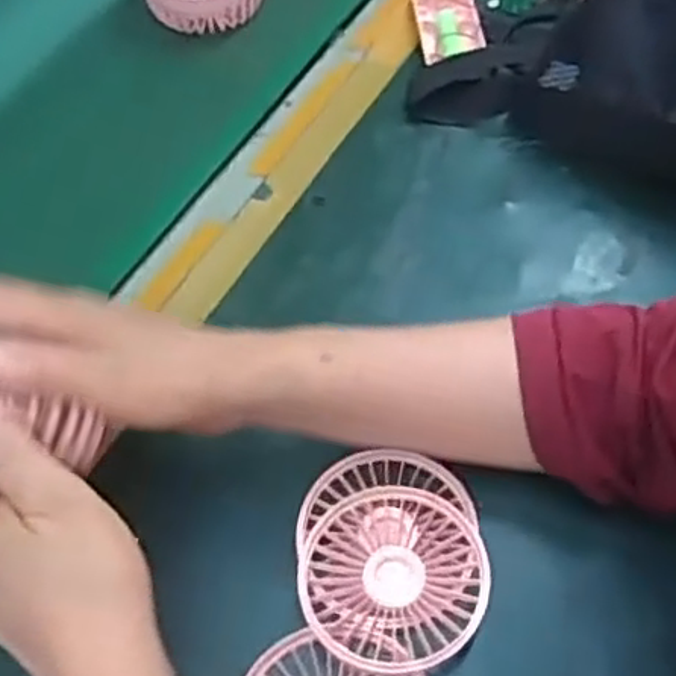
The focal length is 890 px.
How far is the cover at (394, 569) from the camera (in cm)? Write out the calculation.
Opposite edges: (296, 580), (491, 580)
Real size ≈ 9.3 cm
Size in pixels = 491 - 296 = 195 px
Depth = focal length * real size / size in pixels = 890 * 9.3 / 195 = 42.4 cm
